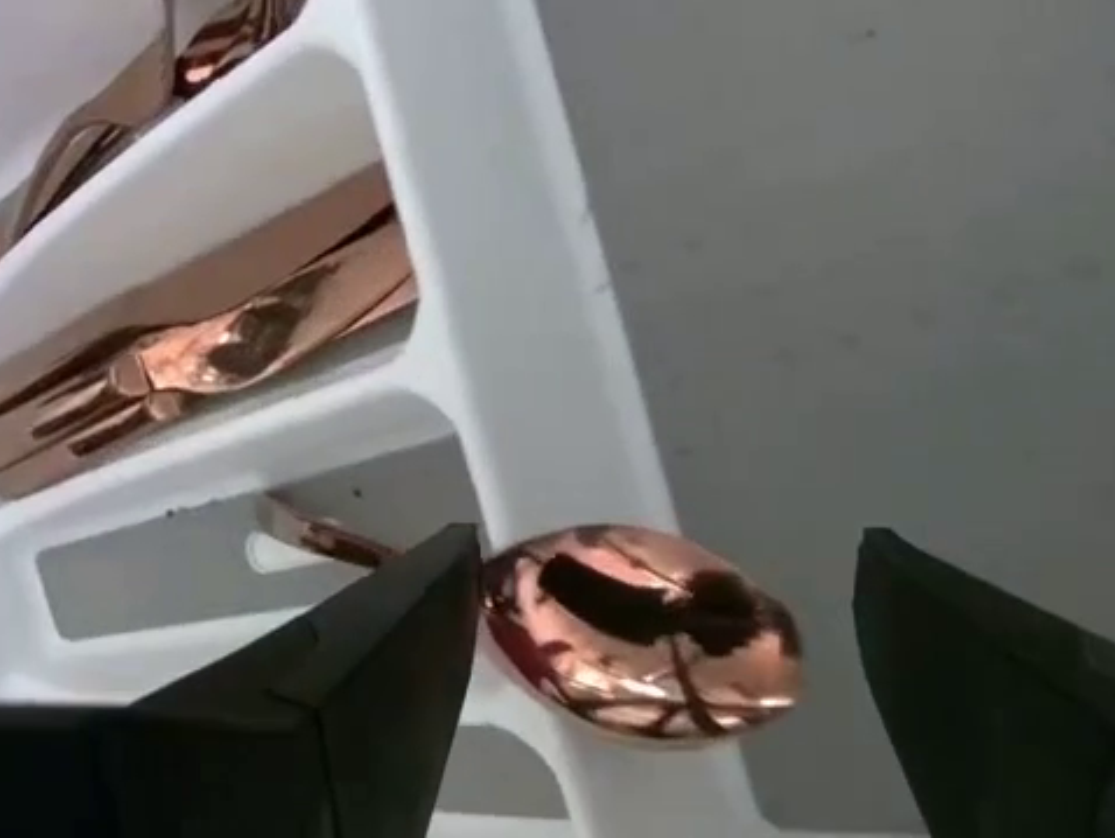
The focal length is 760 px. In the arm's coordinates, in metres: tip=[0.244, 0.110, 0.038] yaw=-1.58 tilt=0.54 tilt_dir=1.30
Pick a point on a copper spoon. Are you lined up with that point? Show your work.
Copper spoon: pixel (640, 629)
Spot straight below the gripper: (687, 532)
Error right in the image ≈ -0.003 m
Error up in the image ≈ -0.012 m
Image right, in the arm's axes = (cos(yaw), sin(yaw)) = (cos(-1.58), sin(-1.58)) = (-0.009, -1.000)
Image up, in the arm's axes = (-sin(yaw), cos(yaw)) = (1.000, -0.009)
Move = error right · image right + error up · image up = -0.003 · (-0.009, -1.000) + (-0.012) · (1.000, -0.009) = (-0.012, 0.003) m
Goal = tip + move = (0.244, 0.110) + (-0.012, 0.003) = (0.232, 0.113) m
Distance to move = √((-0.012)² + 0.003²) = 0.012 m
Lined up (within 0.02 m)? 0.012 < 0.02, so yes
